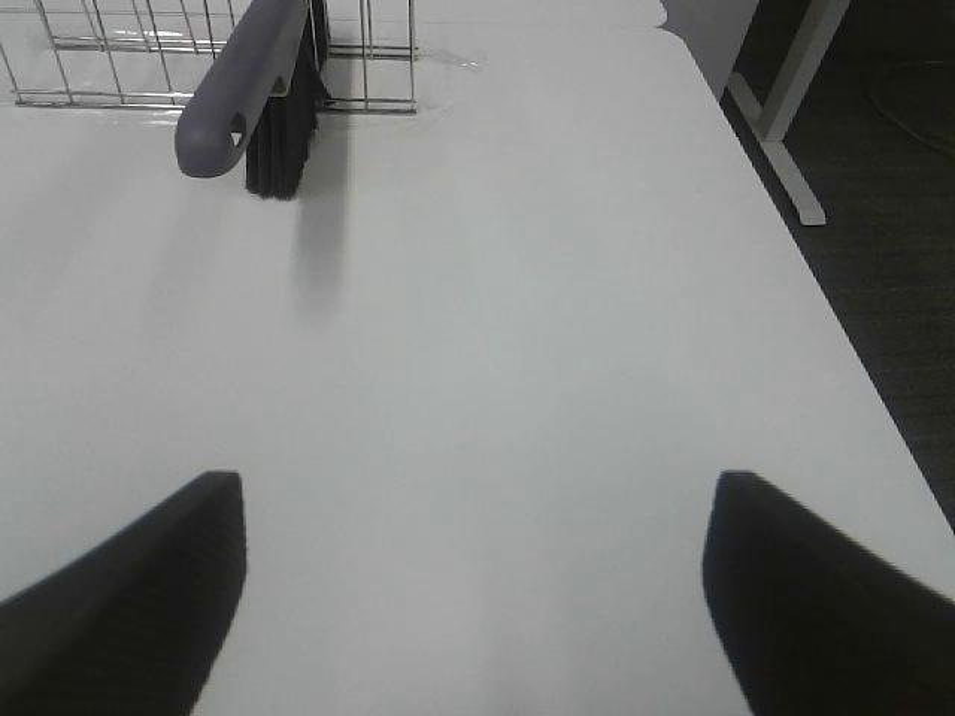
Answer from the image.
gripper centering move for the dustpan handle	left by 10.9 centimeters, up by 6.2 centimeters
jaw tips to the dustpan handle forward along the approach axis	31.5 centimeters
